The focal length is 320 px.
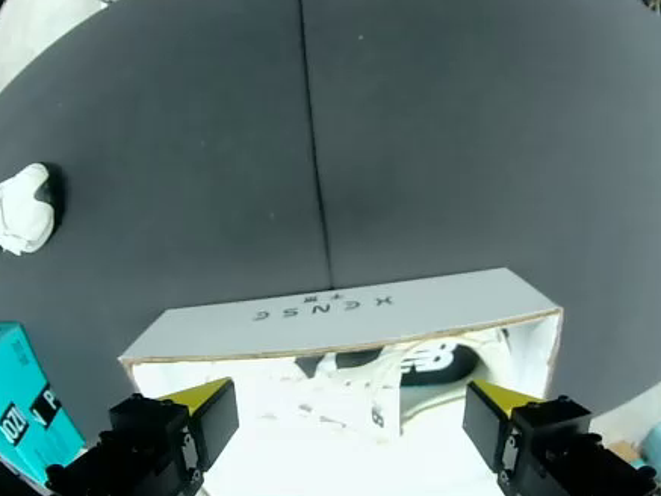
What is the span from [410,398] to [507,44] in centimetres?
34.6

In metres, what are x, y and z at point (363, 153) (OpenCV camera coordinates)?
(0.029, -0.084, 0.274)

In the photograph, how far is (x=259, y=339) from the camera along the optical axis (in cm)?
23.5

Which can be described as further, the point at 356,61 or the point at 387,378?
the point at 356,61

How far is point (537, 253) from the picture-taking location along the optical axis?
0.938ft

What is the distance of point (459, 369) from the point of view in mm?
255

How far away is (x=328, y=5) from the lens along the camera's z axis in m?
0.24

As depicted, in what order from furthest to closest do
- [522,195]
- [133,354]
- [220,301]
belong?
[220,301] → [522,195] → [133,354]

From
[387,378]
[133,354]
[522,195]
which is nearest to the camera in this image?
[387,378]

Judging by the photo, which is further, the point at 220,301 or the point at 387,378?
the point at 220,301

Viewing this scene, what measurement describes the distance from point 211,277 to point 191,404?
0.24 meters

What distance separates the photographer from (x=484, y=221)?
11.11 inches

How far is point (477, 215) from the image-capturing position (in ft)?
0.92

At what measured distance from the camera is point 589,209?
0.884 feet

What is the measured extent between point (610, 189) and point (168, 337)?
0.50 meters

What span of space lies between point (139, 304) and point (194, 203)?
146mm

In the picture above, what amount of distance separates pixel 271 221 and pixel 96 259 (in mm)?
237

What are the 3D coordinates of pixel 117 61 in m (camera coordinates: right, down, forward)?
(-0.245, -0.214, 0.255)

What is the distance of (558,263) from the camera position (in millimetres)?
287

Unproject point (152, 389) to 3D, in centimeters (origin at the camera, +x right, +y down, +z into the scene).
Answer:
(-17.7, 13.3, 25.4)

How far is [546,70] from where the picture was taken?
237 millimetres

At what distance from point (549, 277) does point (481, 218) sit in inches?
4.49

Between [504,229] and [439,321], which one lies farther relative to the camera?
[504,229]
